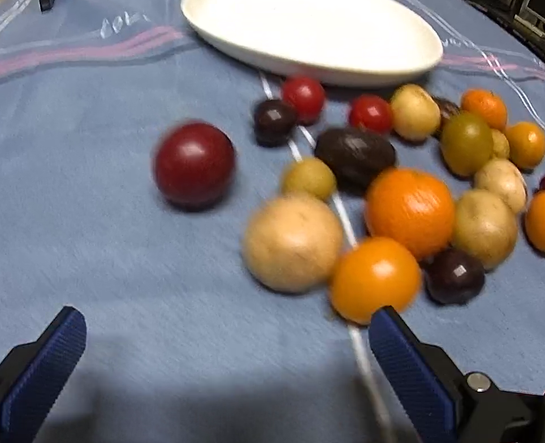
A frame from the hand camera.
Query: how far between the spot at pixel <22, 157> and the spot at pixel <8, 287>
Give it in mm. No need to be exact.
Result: About 97 mm
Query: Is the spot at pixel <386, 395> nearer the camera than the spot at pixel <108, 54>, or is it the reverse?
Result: The spot at pixel <386, 395>
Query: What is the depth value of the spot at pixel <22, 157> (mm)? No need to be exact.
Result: About 181 mm
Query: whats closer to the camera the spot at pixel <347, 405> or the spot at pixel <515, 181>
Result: The spot at pixel <347, 405>
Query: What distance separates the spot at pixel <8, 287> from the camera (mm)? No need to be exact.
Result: About 132 mm
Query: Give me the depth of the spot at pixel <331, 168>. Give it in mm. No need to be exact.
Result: About 179 mm
